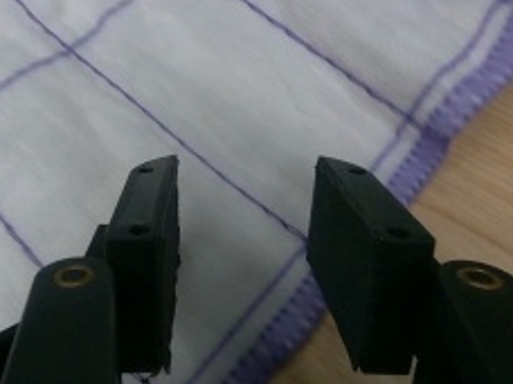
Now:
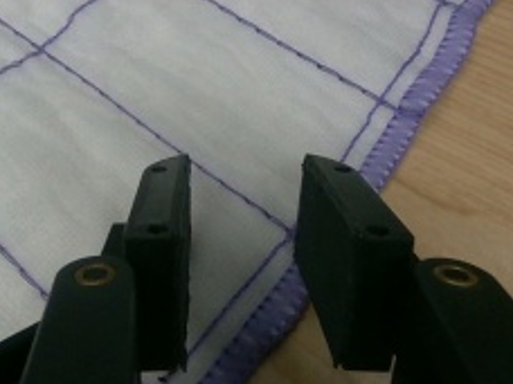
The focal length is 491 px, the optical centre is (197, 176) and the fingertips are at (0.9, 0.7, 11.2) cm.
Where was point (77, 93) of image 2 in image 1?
[104, 95]
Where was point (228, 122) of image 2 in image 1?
[251, 131]
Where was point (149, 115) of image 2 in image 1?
[174, 121]
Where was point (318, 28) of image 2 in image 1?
[351, 30]
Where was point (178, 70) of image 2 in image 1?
[207, 76]
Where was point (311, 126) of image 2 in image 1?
[335, 142]
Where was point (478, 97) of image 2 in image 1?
out of view
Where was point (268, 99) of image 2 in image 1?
[296, 109]
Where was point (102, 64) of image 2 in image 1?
[129, 66]
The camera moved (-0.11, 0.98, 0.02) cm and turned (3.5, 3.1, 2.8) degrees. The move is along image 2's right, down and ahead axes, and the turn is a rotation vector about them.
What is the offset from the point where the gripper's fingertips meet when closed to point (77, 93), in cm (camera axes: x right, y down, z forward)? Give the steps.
Same point in image 1: (104, 95)
Lens distortion: small
With the camera's turn undone = (104, 95) rotated by (-3.5, -3.1, -2.8) degrees = (74, 130)
Disparity in y = 130 − 93 = 37 px
Pixels from centre = 130 − 176 = -46 px
Depth = (focal length × move down − pixels from centre × move ahead) / disparity = (491 × 0.98 − (-46) × 0.02) / 37 = (481.18 − (-0.92)) / 37 = 482.1 / 37 = 13.0 cm
Right of the camera = (x − centre x) × depth / focal length = (77 − 197) × 13.0 / 491 = -3.2 cm
Down from the camera = (y − centre y) × depth / focal length = (93 − 176) × 13.0 / 491 = -2.2 cm
Offset = (right, down, depth) − fingertips = (-3.2, -2.2, 13.0) − (0.9, 0.7, 11.2) = (-4.1, -2.9, 1.8) cm
Between the fingers? no
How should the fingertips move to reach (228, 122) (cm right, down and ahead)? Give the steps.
Same point in image 1: (251, 131)
Lens distortion: small
With the camera's turn undone = (251, 131) rotated by (-3.5, -3.1, -2.8) degrees = (223, 159)
Disparity in y = 159 − 122 = 37 px
Pixels from centre = 159 − 176 = -17 px
Depth = (focal length × move down − pixels from centre × move ahead) / disparity = (491 × 0.98 − (-17) × 0.02) / 37 = (481.18 − (-0.34)) / 37 = 481.52 / 37 = 13.0 cm
Right of the camera = (x − centre x) × depth / focal length = (228 − 197) × 13.0 / 491 = 0.8 cm
Down from the camera = (y − centre y) × depth / focal length = (122 − 176) × 13.0 / 491 = -1.4 cm
Offset = (right, down, depth) − fingertips = (0.8, -1.4, 13.0) − (0.9, 0.7, 11.2) = (-0.1, -2.1, 1.8) cm
Between the fingers? no
